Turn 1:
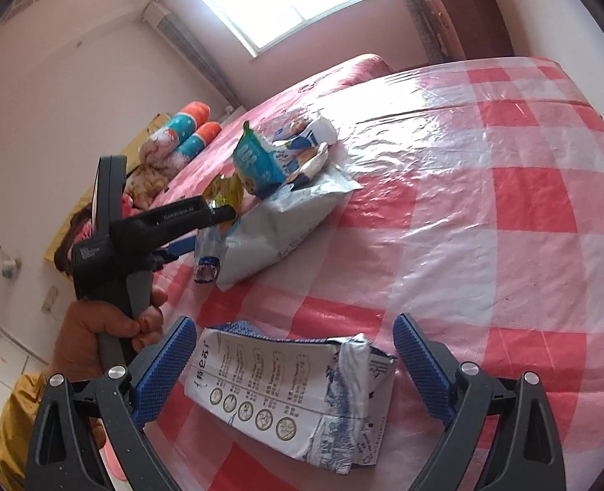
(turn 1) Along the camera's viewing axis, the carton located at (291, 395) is 0.098 m out.
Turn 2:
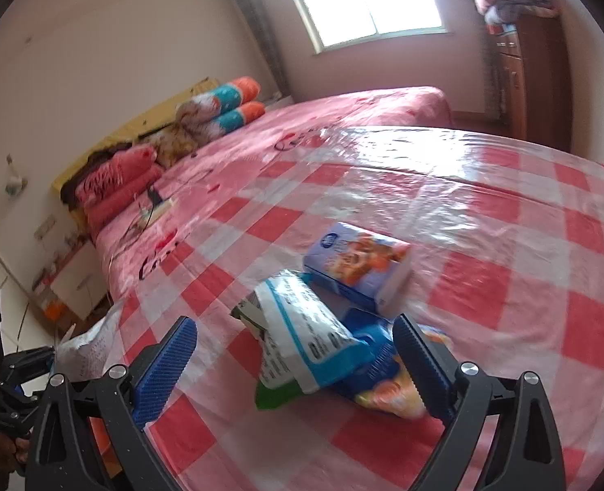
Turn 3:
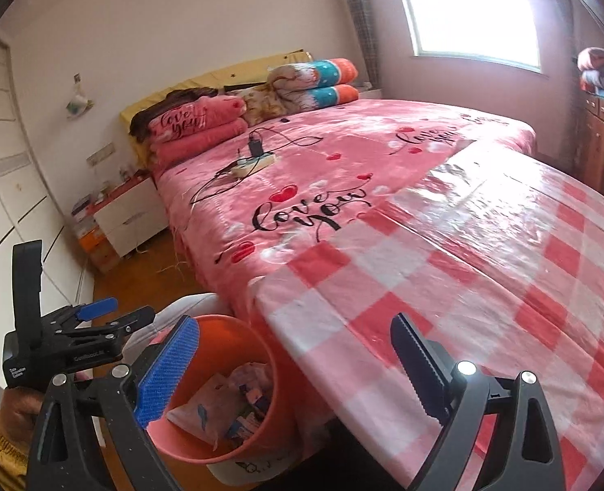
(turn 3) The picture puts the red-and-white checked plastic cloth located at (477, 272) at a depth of 0.207 m.
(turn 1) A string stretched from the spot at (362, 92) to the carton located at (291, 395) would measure 0.406 m.
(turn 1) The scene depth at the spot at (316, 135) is 0.254 m.
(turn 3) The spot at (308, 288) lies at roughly 0.252 m from the camera.
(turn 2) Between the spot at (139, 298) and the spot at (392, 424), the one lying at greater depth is the spot at (139, 298).
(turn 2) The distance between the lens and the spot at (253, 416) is 0.139 m.
